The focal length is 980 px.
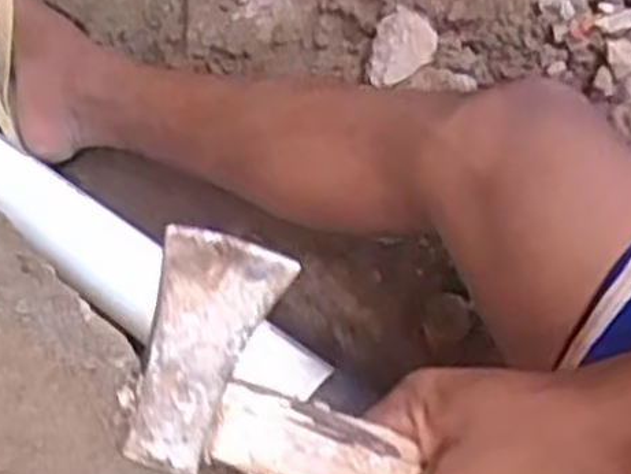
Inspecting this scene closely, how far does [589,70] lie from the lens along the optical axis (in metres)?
0.815

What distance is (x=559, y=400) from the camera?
1.389 ft

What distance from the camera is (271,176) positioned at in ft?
2.457

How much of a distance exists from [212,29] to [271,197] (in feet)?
0.703

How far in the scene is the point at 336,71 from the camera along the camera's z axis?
33.30 inches

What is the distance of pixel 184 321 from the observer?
1.324 feet

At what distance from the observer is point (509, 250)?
2.074ft

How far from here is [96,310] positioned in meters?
0.777

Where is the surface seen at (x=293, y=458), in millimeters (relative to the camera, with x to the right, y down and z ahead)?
(-11, 94, 417)

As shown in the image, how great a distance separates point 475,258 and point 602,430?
0.774 feet

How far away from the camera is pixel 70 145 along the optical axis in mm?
895

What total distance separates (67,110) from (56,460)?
381 millimetres

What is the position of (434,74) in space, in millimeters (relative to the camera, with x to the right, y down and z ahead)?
(90, -131, 821)

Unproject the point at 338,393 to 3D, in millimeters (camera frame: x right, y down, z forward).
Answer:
(13, 121, 766)

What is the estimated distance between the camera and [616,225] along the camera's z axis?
624 millimetres
